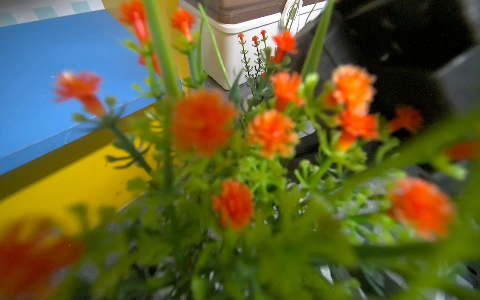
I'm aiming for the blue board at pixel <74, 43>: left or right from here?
Left.
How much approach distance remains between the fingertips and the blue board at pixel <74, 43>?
15.6 cm.
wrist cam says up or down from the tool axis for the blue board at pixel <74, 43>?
Up.
